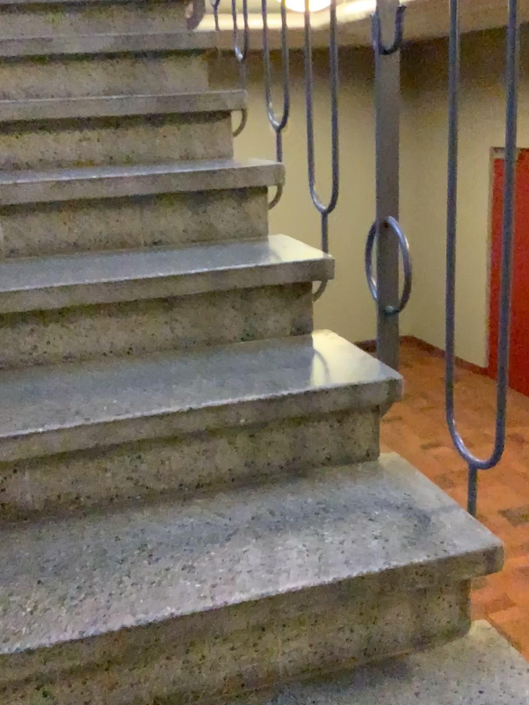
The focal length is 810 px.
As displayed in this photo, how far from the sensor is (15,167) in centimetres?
200

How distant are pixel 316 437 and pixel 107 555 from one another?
1.38ft

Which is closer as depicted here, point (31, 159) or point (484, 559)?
point (484, 559)

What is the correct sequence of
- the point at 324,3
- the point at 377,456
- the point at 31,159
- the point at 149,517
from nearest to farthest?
the point at 149,517 → the point at 377,456 → the point at 324,3 → the point at 31,159

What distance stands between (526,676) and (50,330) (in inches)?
39.4

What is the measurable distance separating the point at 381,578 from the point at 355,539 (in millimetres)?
79

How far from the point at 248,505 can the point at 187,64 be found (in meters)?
1.45

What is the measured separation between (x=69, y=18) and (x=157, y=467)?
1.69 meters

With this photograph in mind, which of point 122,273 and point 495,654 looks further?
point 122,273

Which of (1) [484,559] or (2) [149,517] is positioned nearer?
(1) [484,559]

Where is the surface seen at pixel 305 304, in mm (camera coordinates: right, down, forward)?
(86, -102, 1710)

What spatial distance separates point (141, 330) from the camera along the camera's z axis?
1606 mm

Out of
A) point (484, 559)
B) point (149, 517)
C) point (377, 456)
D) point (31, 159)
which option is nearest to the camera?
point (484, 559)

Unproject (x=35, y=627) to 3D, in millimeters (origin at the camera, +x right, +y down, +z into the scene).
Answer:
(-293, 351, 1044)

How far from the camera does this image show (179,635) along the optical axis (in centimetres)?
111

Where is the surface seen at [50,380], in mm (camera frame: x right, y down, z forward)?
(-401, 52, 1514)

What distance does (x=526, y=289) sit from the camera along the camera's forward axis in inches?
44.9

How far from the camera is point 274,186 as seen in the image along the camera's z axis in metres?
1.91

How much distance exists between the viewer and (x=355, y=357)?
1.54m

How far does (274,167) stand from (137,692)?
4.00 ft

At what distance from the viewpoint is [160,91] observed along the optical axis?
2.15 m

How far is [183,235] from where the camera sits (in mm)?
1862

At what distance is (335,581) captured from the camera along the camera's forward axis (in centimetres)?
114
